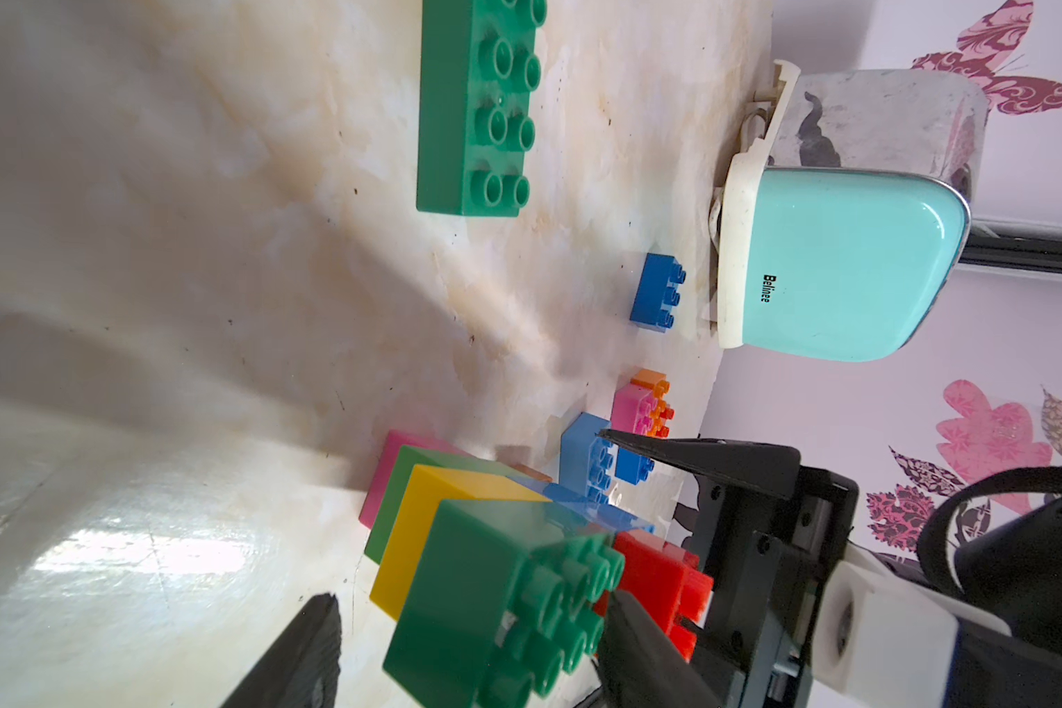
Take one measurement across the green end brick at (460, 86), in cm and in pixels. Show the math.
Physical size: about 3.4 cm
Edge pixels: (420, 85), (535, 89)
Apparent size = sqrt((535 - 420)^2 + (89 - 85)^2) = 115 px
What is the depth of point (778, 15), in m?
0.534
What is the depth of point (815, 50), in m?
0.552
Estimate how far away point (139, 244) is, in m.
0.088
